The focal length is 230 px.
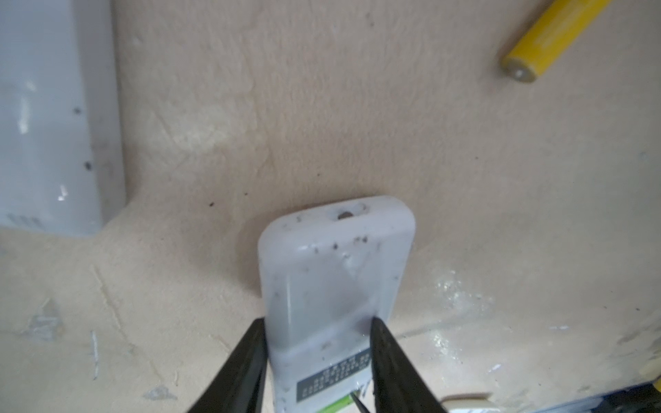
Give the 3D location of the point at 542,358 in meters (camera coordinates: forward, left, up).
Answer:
(0.171, -0.167, -0.110)

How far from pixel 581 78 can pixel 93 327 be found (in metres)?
0.207

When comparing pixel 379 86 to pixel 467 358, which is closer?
pixel 379 86

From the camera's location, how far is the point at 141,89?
62mm

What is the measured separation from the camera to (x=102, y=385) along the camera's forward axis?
124mm

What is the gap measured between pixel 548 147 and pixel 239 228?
0.118m

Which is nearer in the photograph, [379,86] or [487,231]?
[379,86]

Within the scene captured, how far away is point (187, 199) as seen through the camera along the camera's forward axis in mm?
78

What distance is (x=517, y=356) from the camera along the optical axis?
16.5cm

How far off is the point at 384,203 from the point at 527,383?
23.6 cm

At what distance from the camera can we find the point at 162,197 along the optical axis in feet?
0.253

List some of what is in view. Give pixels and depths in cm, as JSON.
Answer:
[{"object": "white remote control", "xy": [332, 272], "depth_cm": 7.5}]

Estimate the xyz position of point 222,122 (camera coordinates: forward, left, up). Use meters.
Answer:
(0.068, 0.028, 0.021)

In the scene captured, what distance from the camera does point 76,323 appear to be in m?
0.100

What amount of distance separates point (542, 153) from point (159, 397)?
0.223 m

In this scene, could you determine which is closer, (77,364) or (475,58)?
(475,58)

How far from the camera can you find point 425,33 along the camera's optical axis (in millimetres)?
63

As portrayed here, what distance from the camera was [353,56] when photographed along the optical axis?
0.209 ft
